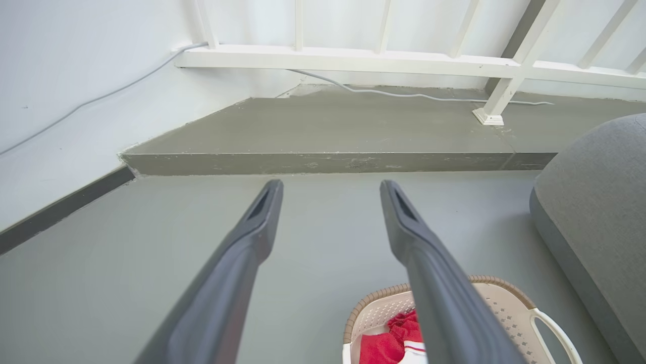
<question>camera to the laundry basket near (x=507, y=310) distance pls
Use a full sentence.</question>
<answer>Measured from the camera, the laundry basket near (x=507, y=310) is 36.3 cm away.</answer>
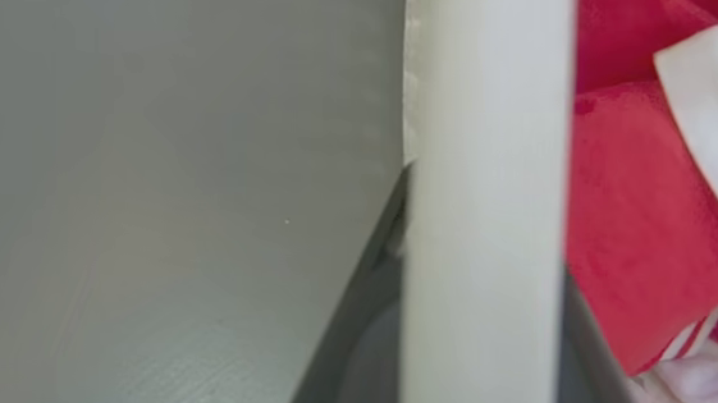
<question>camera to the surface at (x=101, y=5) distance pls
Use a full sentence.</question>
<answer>Measured from the camera, the surface at (x=101, y=5) is 19.8 cm away.</answer>
